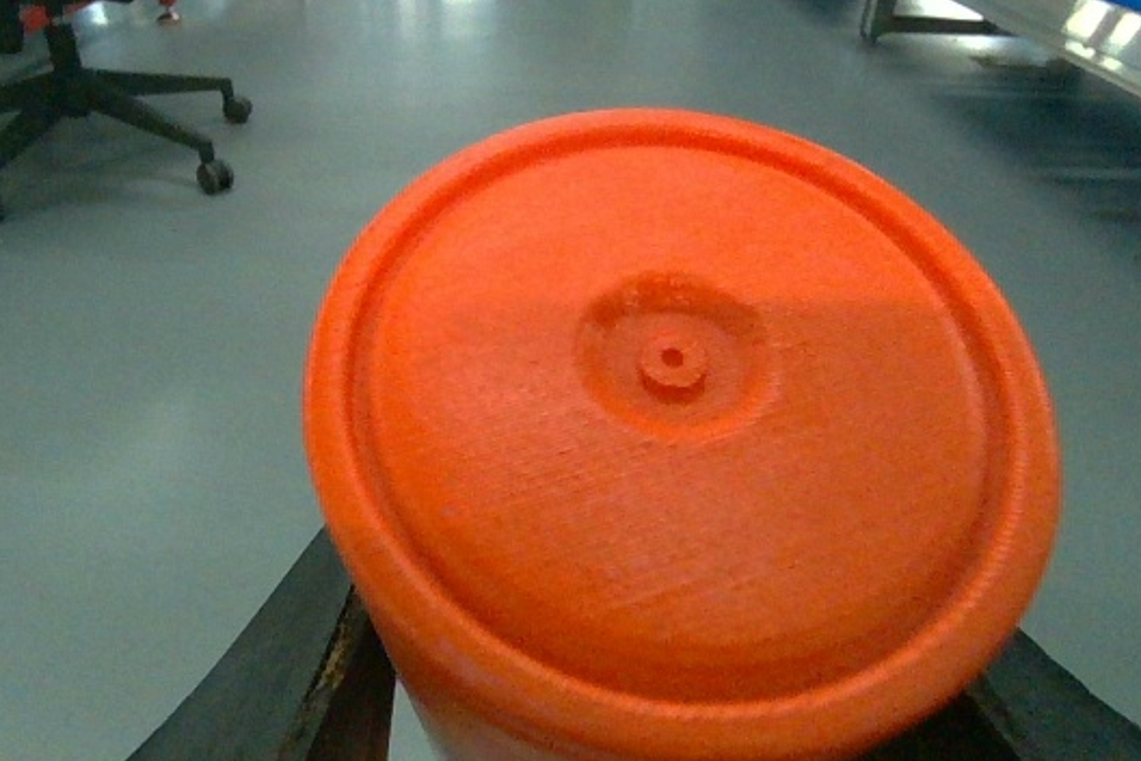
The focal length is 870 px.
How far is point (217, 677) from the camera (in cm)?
6.7
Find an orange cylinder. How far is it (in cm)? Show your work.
Position in the image: (683, 463)
Endpoints: (361, 600), (995, 288)
Size in the image = sqrt((995 - 361)^2 + (600 - 288)^2) = 707 px
Physical size ≈ 5.1 cm
Depth = focal length * physical size / size in the image = 870 * 5.1 / 707 = 6.3 cm
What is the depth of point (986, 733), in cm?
6.4
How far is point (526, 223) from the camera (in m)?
0.07
